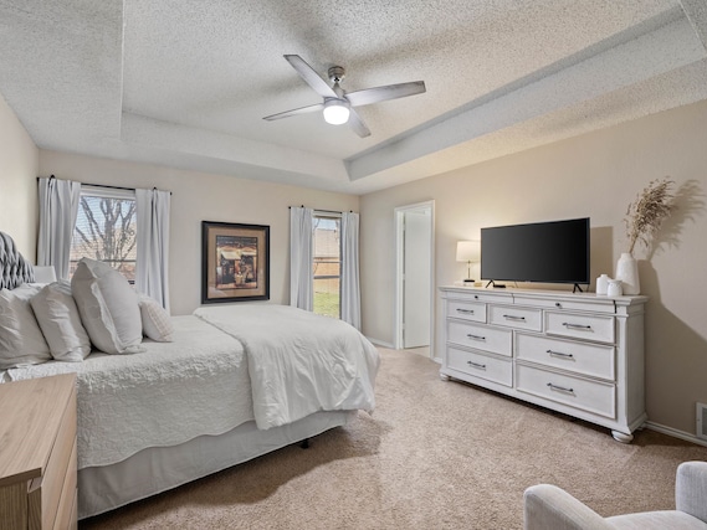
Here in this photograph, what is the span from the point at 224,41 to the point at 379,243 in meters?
3.70

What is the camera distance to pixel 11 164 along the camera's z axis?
2520 millimetres

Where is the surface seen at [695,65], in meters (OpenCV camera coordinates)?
(2.05, -1.20, 2.19)

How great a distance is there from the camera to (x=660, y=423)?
2817 mm

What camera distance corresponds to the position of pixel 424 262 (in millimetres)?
5542

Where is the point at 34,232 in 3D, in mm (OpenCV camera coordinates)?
(-3202, -322, 3277)

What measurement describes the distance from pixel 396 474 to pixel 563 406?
65.1 inches

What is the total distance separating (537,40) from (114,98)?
116 inches

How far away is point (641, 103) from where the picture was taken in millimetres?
2668

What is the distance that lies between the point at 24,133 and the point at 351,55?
288 cm

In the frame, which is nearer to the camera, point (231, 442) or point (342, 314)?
point (231, 442)

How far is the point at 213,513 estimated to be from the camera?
68.3 inches

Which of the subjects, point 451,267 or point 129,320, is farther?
point 451,267

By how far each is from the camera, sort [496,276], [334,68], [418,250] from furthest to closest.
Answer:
[418,250], [496,276], [334,68]

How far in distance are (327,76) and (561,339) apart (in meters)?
2.84

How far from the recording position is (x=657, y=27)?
7.42 feet

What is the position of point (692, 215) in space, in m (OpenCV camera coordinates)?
(2.50, -0.37, 2.69)

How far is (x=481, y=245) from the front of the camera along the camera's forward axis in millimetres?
3876

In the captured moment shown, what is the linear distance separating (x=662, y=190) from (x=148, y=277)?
491 centimetres

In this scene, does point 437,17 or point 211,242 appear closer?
point 437,17

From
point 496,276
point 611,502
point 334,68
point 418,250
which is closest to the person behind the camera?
point 611,502

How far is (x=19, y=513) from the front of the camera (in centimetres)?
74

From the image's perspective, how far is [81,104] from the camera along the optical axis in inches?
97.4
